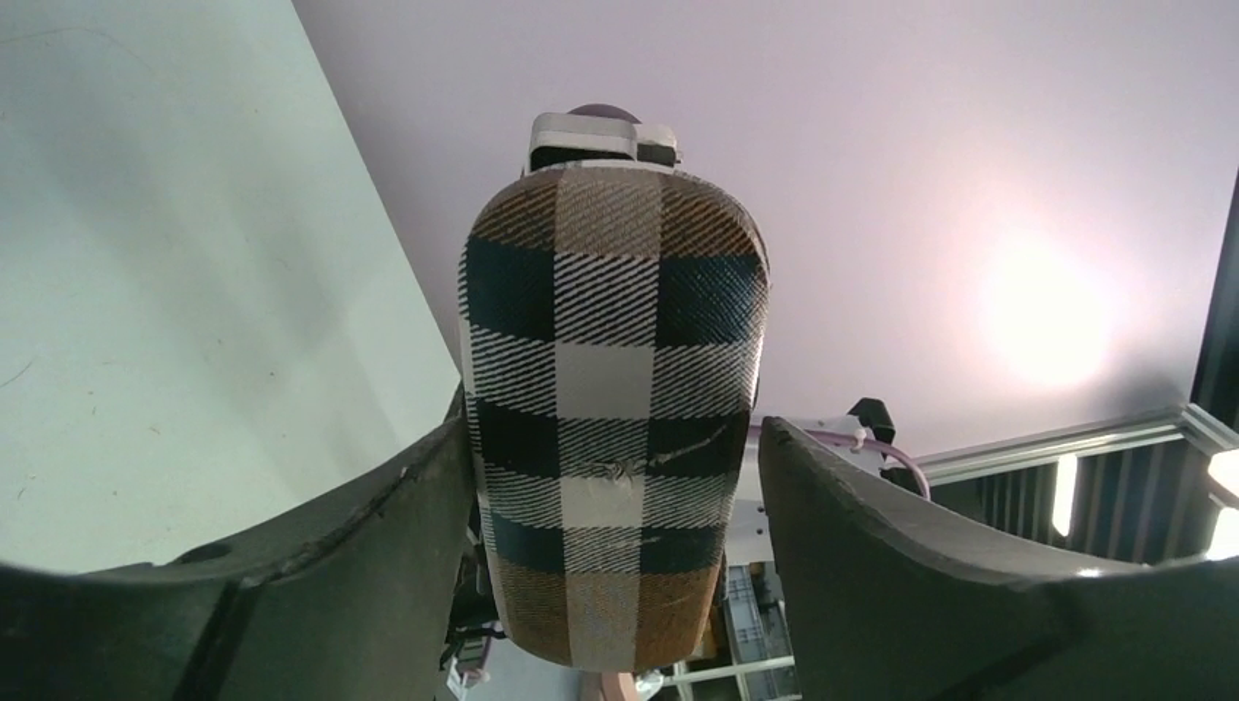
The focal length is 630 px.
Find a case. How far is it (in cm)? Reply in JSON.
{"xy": [614, 292], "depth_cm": 11.5}
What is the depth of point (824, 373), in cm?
84.5
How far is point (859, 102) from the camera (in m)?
0.670
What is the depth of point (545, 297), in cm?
11.6
